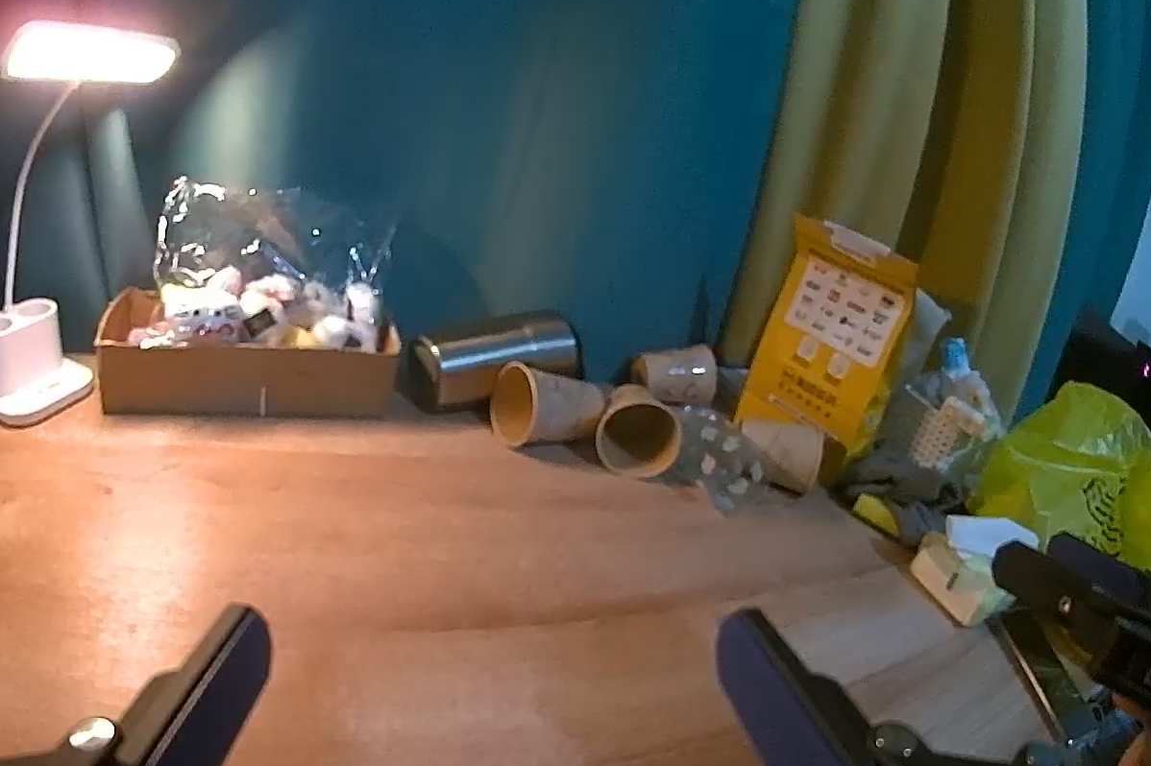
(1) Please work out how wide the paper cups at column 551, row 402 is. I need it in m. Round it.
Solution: 0.06m.
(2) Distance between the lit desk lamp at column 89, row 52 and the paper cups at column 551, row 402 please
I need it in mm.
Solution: 465mm.
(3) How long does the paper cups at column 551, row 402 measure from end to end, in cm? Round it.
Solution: 10cm.
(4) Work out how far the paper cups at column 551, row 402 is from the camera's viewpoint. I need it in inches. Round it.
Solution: 19in.
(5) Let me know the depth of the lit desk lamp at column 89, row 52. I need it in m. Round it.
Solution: 0.26m.
